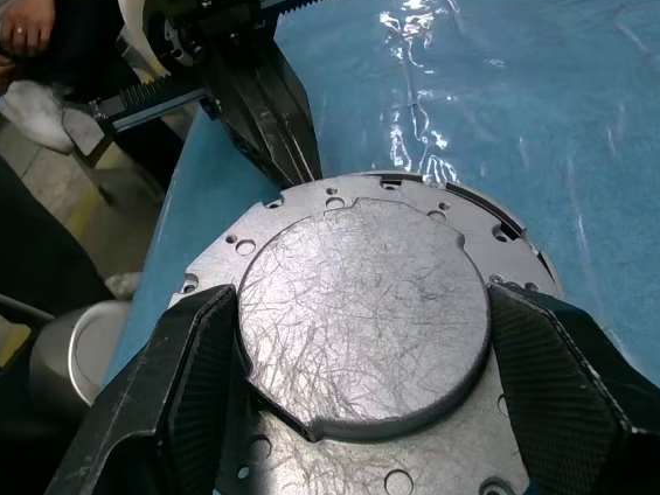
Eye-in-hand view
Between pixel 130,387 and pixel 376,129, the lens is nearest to pixel 130,387.
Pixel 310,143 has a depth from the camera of 17.6 cm.
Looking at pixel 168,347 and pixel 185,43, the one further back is pixel 185,43.
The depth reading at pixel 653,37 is 22.1 cm.
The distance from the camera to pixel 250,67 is 18.7 cm.
